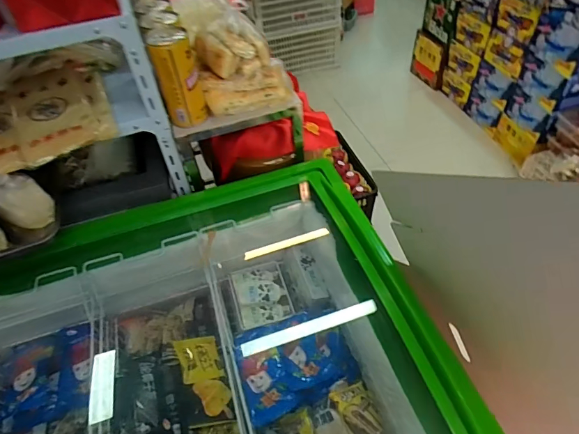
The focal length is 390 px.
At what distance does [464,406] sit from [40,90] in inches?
41.63

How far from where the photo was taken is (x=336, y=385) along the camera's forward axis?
83.6cm

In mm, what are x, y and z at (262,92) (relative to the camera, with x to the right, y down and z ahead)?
(-61, -276, 873)

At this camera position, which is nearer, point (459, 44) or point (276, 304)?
point (276, 304)

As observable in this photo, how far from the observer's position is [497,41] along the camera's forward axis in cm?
199.9

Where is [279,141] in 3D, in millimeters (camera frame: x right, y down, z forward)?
(-27, -205, 1072)

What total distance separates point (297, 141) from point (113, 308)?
621 mm

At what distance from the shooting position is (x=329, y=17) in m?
2.646

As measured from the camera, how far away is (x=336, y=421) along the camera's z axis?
779 millimetres

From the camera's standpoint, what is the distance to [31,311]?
0.933 meters

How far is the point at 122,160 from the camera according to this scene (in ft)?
3.953

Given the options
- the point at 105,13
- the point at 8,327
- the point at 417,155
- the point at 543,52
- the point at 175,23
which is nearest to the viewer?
the point at 105,13

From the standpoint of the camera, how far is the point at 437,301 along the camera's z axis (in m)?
0.795

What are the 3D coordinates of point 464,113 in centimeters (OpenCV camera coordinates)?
(104.1, -61.5, 236.3)

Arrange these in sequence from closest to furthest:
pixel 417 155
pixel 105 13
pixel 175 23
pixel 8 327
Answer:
pixel 105 13, pixel 175 23, pixel 8 327, pixel 417 155

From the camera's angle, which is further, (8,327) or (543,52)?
(543,52)

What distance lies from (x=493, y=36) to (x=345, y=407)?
2.011 metres

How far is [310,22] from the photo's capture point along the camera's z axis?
103.93 inches

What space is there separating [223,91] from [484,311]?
0.699m

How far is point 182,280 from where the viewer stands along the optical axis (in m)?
1.080

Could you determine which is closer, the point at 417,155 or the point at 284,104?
the point at 284,104

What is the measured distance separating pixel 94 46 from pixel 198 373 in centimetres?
83.3

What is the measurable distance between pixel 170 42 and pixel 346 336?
2.373ft
